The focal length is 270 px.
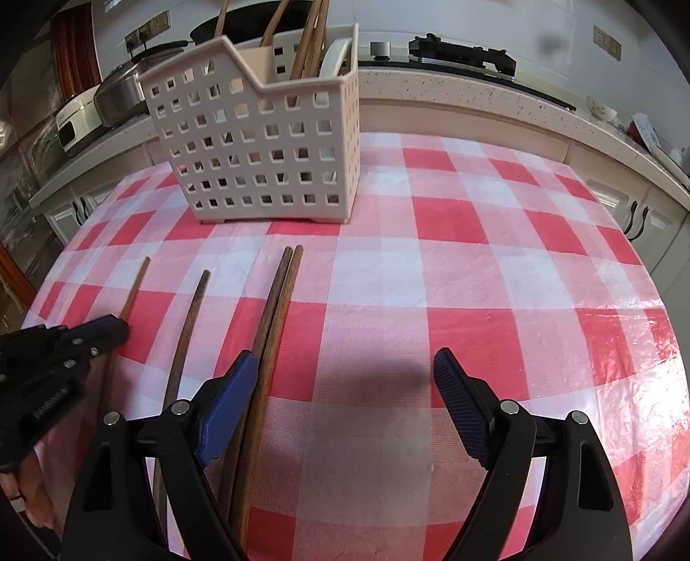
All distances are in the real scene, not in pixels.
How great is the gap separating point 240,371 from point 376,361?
6.5 cm

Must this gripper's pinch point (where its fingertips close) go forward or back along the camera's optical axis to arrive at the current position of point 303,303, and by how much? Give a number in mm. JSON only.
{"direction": "forward", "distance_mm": 23}

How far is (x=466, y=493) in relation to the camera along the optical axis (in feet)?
0.268

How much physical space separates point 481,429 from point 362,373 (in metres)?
0.068

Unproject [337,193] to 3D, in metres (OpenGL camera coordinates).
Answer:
(-0.006, 0.062, -0.174)

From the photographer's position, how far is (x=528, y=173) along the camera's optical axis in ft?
0.837

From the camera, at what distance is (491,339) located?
0.425 feet

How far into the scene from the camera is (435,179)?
237 mm

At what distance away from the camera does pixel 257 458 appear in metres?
0.098

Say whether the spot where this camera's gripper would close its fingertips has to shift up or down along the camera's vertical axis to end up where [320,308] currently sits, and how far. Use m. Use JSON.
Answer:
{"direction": "up", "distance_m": 0.024}

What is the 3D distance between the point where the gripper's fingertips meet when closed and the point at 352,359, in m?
0.002

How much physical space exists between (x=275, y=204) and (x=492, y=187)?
209 millimetres

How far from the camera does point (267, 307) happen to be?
0.490ft

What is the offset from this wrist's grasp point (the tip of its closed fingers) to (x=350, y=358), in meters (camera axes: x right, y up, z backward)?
(0.001, 0.000, -0.001)

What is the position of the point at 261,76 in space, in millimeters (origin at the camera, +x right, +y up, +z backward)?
(-63, 154, -144)

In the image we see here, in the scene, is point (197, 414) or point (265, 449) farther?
point (265, 449)

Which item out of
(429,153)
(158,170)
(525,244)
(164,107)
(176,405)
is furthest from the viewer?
(158,170)

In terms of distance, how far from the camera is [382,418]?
11.0 centimetres

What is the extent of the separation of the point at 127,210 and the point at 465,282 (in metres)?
0.406

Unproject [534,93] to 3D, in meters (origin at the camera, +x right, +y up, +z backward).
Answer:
(0.298, 0.304, -0.257)

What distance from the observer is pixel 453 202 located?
0.210 m

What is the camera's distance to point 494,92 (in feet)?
0.751

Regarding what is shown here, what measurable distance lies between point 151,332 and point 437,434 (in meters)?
0.183

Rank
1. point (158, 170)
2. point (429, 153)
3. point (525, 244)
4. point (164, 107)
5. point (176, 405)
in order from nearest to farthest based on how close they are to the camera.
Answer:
point (176, 405) → point (164, 107) → point (525, 244) → point (429, 153) → point (158, 170)

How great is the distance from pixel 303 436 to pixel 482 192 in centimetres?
24.6

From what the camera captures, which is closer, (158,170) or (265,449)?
(265,449)

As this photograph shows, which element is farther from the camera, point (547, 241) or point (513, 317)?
point (547, 241)
